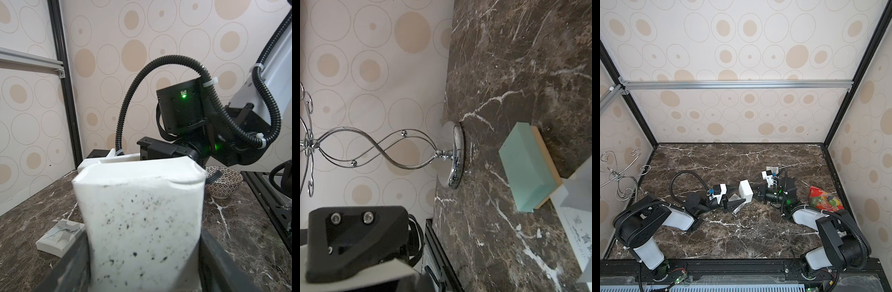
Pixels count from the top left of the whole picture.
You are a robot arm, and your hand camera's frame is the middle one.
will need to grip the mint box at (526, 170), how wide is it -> About 52 mm.
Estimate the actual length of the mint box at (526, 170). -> Looks like 83 mm.
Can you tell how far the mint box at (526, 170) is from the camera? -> Estimated at 270 mm.
